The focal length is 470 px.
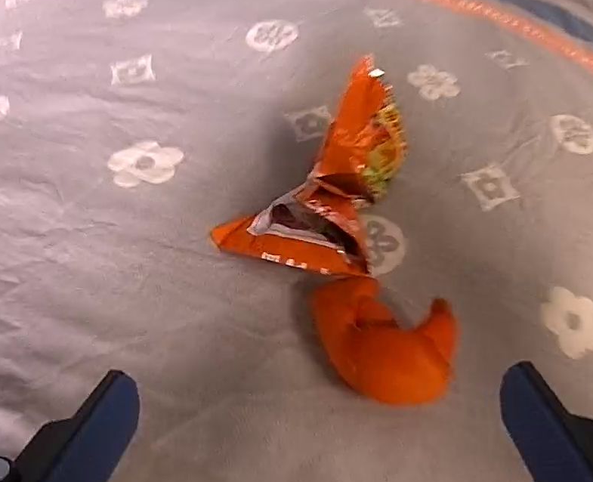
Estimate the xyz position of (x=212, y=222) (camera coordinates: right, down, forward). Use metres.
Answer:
(-0.048, -0.010, 0.261)

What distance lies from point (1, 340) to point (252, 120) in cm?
21.9

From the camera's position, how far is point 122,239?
0.244 metres

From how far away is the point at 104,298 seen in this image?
0.219 m

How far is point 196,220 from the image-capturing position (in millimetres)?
260

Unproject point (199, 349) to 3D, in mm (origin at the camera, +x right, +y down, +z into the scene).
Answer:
(-46, 50, 209)

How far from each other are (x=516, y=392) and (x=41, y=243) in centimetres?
24.0

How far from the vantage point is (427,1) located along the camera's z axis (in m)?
0.485

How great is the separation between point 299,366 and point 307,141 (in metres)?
0.165

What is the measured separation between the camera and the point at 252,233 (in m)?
0.246

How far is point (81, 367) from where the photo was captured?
19.3cm

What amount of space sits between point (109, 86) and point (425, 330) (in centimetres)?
29.4

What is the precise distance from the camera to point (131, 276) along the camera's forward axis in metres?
0.230

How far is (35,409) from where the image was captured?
6.84 inches

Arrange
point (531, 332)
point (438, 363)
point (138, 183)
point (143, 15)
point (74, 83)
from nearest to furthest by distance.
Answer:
point (438, 363) < point (531, 332) < point (138, 183) < point (74, 83) < point (143, 15)

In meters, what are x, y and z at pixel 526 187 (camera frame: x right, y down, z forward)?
(0.167, -0.039, 0.307)

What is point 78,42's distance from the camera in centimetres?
36.8

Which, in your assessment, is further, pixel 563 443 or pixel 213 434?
pixel 213 434

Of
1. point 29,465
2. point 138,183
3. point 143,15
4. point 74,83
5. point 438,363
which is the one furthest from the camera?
point 143,15

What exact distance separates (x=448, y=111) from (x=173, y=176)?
0.219 m

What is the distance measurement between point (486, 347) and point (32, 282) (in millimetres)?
241

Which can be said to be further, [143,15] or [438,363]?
[143,15]

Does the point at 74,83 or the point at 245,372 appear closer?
the point at 245,372
